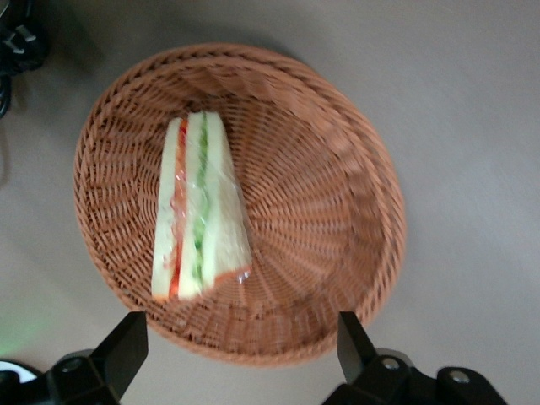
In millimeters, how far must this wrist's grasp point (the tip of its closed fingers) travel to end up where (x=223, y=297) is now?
192

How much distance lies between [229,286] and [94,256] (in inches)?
5.29

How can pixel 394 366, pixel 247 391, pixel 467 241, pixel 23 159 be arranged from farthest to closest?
1. pixel 247 391
2. pixel 23 159
3. pixel 467 241
4. pixel 394 366

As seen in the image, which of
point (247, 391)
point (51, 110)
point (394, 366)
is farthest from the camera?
point (247, 391)

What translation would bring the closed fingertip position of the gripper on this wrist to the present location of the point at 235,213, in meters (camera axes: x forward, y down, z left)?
(0.090, -0.048, 0.016)

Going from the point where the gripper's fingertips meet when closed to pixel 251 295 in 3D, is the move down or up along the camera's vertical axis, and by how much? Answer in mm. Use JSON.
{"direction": "down", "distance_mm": 40}

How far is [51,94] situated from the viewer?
32.5 centimetres

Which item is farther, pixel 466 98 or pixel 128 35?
pixel 128 35

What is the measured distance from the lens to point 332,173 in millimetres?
276

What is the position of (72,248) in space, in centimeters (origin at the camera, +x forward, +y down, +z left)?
(39.4, 5.1, 24.3)

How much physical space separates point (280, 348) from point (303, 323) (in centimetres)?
3.2

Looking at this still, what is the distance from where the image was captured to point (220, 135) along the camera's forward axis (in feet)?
0.839

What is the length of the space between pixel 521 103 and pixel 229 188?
0.226m

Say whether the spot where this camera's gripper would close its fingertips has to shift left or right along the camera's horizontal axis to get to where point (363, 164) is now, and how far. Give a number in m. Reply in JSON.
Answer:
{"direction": "right", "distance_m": 0.080}

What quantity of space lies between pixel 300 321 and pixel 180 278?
0.152m

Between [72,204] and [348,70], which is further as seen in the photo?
[72,204]

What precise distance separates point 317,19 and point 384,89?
0.075m

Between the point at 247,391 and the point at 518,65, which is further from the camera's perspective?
the point at 247,391

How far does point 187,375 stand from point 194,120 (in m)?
0.343

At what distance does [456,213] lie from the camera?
28.0cm

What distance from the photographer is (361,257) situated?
282 millimetres

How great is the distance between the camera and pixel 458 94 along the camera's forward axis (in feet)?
0.813

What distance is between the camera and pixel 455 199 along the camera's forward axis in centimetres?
27.6

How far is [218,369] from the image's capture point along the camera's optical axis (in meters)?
0.413

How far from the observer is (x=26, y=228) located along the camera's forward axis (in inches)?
15.72

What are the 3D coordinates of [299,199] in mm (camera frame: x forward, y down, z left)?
(295, -7, -25)

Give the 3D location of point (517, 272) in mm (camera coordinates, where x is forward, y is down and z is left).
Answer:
(286, 58, -216)
